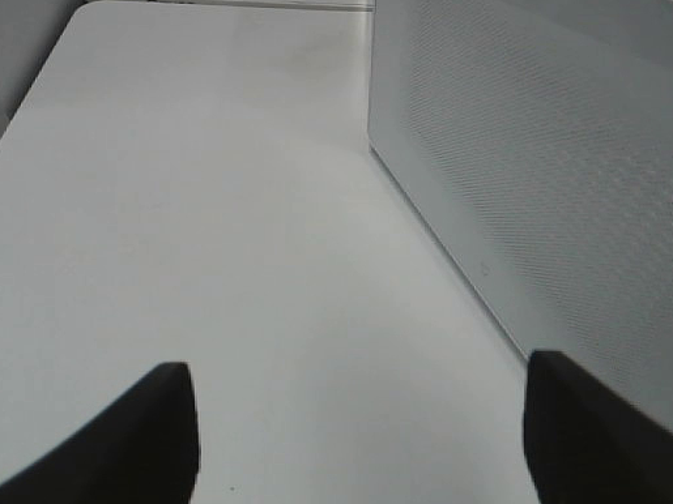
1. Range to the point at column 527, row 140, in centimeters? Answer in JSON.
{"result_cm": 34}
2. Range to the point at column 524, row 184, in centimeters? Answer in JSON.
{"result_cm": 35}
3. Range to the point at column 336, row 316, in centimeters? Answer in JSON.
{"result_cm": 44}
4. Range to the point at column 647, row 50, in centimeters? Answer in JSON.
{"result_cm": 25}
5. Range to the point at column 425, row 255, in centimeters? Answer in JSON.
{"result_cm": 48}
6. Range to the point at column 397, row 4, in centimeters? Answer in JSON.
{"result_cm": 43}
